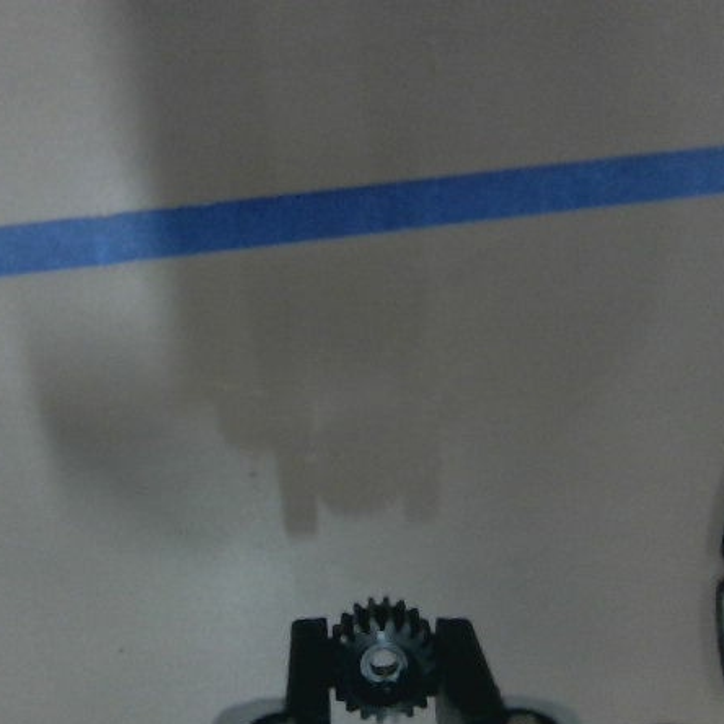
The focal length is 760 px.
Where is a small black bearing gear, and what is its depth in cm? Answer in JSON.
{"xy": [385, 643], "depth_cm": 14.4}
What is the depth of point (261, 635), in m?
0.19
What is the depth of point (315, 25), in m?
0.14
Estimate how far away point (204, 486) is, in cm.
17.8
